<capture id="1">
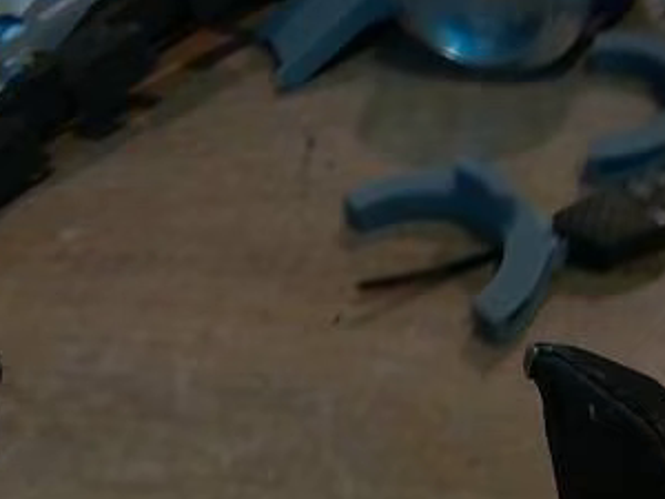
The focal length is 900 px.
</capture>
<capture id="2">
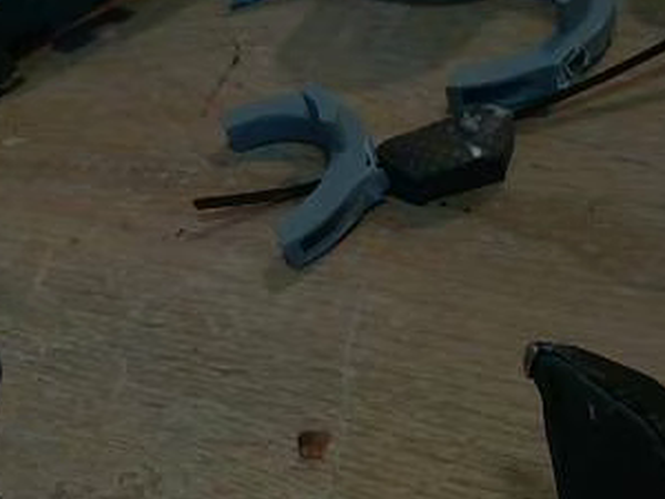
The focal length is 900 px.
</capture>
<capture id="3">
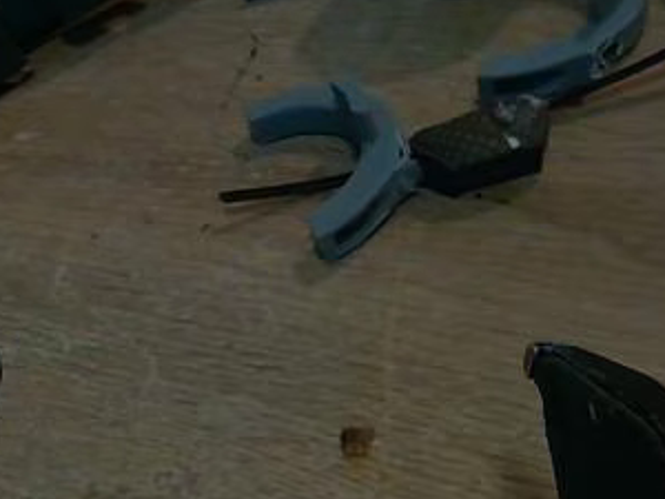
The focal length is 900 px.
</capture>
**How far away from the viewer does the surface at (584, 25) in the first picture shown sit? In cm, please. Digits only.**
27.7

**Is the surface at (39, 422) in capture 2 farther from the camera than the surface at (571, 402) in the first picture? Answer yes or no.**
Yes.

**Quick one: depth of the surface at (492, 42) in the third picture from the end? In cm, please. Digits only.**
27.9

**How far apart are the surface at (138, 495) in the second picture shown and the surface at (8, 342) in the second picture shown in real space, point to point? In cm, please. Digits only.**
6.8

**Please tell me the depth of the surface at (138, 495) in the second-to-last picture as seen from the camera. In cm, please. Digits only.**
16.9

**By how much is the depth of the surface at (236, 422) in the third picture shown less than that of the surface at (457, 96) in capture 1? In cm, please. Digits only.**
11.5

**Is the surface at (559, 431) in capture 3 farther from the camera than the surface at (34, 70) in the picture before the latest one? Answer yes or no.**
No.

